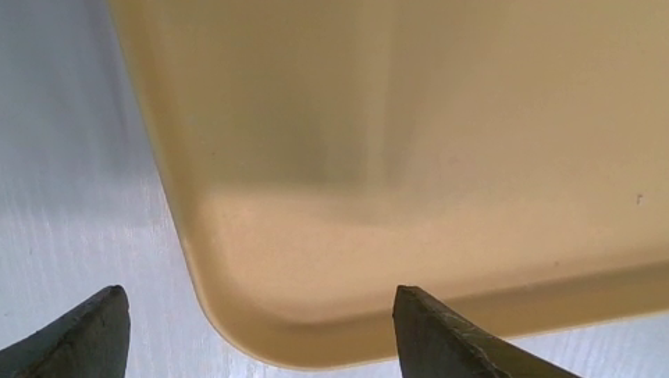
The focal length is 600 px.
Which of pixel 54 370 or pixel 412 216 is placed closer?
pixel 54 370

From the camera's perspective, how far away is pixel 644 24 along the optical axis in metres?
0.157

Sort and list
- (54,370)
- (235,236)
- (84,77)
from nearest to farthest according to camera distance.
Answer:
(54,370) → (84,77) → (235,236)

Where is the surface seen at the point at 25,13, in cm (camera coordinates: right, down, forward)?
(-7.2, -4.1, 13.4)

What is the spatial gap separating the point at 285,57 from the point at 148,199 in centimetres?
5.4

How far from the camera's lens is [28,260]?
0.163 m

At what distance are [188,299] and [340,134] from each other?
0.068m

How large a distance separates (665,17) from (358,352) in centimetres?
12.0

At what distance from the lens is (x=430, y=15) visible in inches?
5.84

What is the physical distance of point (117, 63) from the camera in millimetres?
143

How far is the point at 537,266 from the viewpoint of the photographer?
18.7 cm

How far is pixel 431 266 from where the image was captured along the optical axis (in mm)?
182

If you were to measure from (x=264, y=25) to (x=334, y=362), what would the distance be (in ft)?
0.333

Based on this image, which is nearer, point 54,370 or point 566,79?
point 54,370

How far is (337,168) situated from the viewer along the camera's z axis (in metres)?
0.163

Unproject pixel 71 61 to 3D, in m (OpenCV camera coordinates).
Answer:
(-0.064, -0.031, 0.141)

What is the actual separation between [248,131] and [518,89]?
7.0 cm

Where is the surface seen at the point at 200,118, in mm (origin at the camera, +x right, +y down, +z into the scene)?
(-35, -18, 151)

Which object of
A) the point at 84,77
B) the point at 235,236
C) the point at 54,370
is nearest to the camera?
the point at 54,370

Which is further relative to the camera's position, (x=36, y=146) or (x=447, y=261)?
(x=447, y=261)

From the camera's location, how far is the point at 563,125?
167 millimetres

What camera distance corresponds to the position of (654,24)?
0.516 ft
